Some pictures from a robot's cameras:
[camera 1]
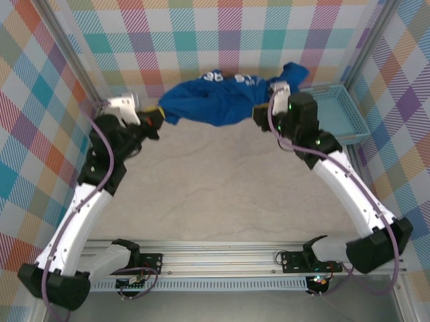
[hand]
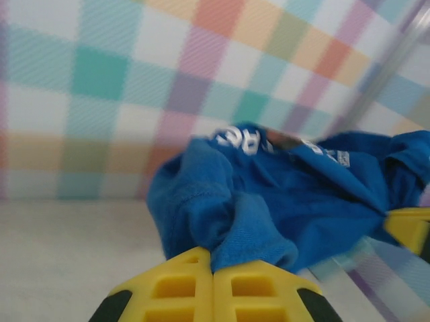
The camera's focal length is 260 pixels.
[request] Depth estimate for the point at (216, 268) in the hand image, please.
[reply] 73 millimeters
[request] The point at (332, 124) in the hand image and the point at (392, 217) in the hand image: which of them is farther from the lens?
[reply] the point at (332, 124) in the hand image
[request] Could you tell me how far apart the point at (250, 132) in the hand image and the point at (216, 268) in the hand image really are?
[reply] 253 millimeters
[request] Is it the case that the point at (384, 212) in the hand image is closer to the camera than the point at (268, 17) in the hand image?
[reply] yes
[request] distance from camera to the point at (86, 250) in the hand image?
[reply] 503 millimeters
